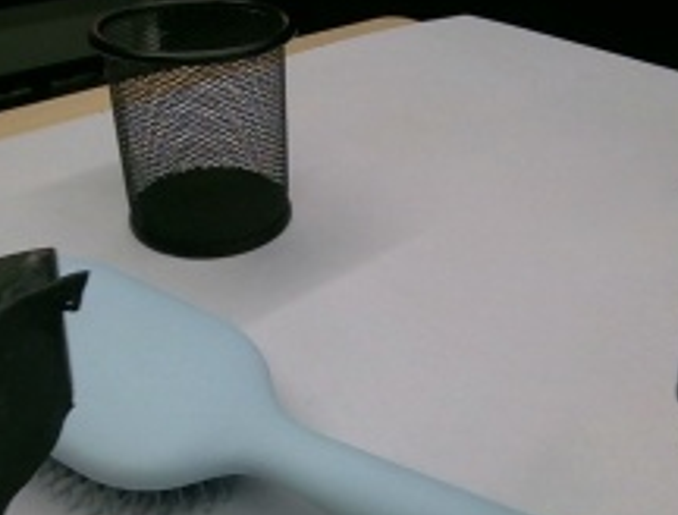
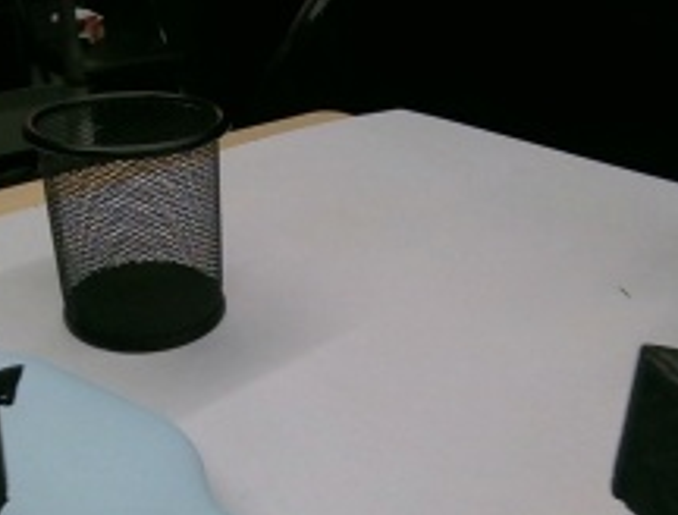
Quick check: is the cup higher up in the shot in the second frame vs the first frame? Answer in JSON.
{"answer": "no"}

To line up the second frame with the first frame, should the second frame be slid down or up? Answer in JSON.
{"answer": "up"}

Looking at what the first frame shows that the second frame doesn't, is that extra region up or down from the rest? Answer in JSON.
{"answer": "down"}

